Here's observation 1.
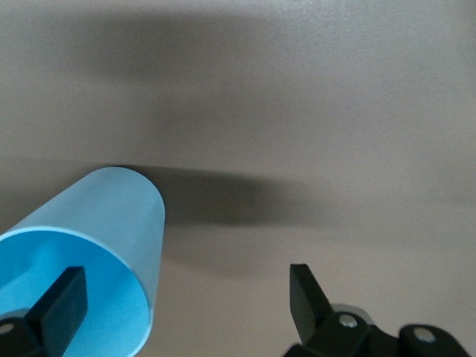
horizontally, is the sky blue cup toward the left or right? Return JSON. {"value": "left"}
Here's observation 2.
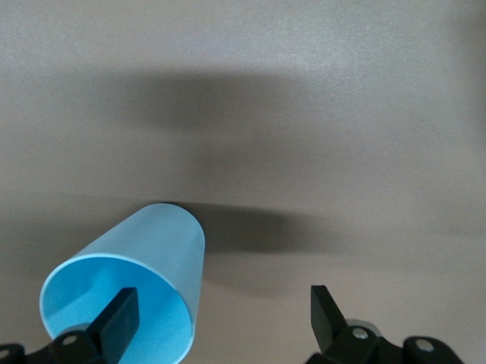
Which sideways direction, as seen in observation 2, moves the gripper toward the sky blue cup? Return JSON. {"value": "left"}
